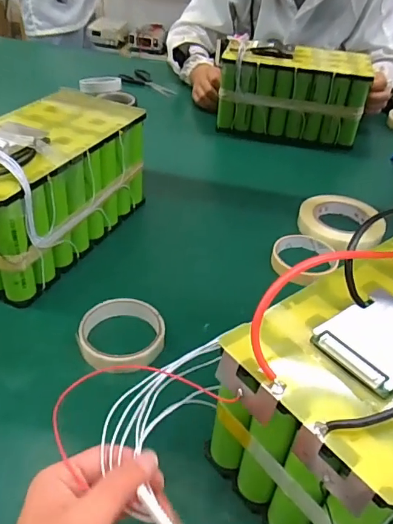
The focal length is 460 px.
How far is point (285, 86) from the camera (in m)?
0.85
